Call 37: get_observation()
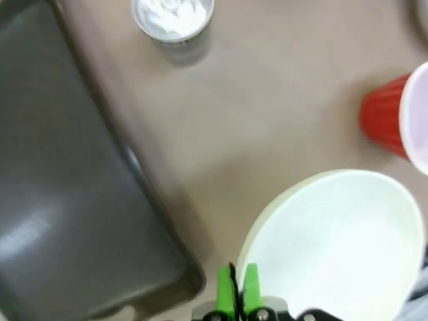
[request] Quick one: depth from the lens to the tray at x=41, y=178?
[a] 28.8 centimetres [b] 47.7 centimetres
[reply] [a] 28.8 centimetres
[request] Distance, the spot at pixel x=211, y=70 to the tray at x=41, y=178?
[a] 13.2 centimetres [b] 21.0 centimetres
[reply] [b] 21.0 centimetres
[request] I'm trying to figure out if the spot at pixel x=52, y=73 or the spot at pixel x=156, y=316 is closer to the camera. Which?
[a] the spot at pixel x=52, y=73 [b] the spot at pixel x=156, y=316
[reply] [a] the spot at pixel x=52, y=73
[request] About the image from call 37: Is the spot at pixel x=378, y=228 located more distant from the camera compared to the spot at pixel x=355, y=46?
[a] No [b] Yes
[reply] [a] No
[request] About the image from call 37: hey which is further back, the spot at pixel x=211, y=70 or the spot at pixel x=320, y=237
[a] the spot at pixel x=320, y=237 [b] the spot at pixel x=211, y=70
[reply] [b] the spot at pixel x=211, y=70
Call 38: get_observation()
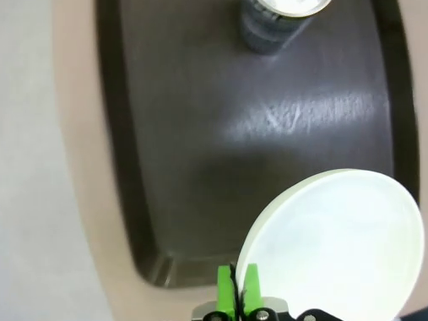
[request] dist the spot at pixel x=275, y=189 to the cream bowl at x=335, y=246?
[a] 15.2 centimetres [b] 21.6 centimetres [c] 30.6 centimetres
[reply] [a] 15.2 centimetres
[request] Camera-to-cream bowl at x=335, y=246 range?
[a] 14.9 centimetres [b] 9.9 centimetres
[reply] [a] 14.9 centimetres
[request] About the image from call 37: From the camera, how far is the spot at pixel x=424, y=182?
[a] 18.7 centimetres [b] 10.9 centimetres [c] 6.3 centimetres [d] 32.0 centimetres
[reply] [d] 32.0 centimetres
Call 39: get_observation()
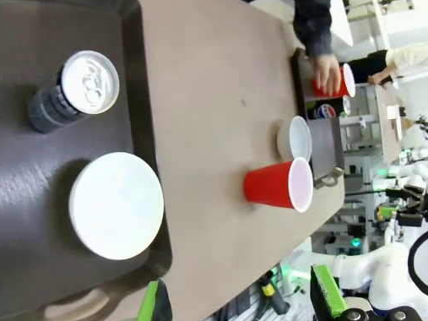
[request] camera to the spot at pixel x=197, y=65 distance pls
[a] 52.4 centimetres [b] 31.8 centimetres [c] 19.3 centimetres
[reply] [a] 52.4 centimetres
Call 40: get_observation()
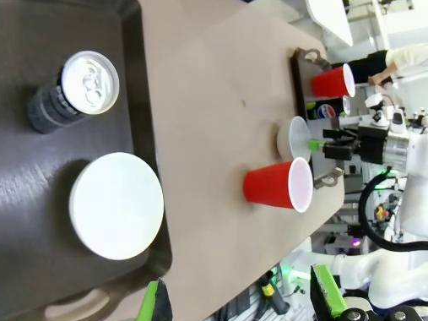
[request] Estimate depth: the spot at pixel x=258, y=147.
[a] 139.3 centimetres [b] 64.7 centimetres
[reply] [b] 64.7 centimetres
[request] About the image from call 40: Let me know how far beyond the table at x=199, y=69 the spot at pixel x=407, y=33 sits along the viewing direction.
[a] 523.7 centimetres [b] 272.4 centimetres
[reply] [b] 272.4 centimetres
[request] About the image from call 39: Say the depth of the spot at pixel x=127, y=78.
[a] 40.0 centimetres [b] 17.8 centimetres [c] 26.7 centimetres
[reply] [a] 40.0 centimetres
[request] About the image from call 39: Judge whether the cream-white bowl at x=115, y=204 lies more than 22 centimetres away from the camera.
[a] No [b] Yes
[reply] [b] Yes
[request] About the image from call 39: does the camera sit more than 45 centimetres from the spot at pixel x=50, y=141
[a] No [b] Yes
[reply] [a] No
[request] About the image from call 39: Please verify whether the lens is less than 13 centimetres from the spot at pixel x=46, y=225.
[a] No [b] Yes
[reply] [a] No
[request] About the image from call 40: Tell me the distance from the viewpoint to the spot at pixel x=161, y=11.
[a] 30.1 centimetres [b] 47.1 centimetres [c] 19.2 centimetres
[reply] [b] 47.1 centimetres
